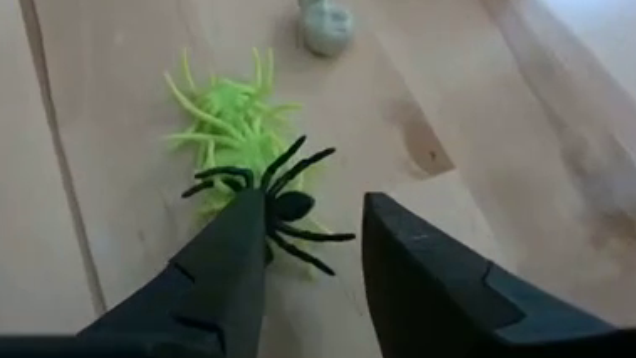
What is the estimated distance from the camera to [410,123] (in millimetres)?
138

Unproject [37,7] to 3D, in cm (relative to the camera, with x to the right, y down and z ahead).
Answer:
(-7.5, -4.5, 13.6)

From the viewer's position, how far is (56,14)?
13.6 cm

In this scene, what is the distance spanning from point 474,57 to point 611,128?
1.52 inches

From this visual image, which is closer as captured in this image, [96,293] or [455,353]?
[455,353]

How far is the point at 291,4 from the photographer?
0.483 ft

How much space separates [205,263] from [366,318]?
0.174 ft

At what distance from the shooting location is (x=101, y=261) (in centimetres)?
11.4

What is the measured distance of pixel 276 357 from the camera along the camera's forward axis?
11.2 cm

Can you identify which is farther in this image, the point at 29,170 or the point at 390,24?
the point at 390,24

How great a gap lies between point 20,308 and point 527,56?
13.8 cm

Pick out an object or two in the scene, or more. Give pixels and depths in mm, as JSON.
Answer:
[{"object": "black spider", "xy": [284, 204], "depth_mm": 119}]

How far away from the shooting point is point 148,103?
130 mm

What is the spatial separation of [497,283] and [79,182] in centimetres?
9.1

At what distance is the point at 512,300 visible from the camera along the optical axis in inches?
2.74

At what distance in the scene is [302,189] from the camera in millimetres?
126

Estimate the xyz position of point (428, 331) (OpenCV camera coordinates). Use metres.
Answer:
(0.014, 0.020, 0.075)

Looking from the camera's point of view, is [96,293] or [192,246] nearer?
[192,246]
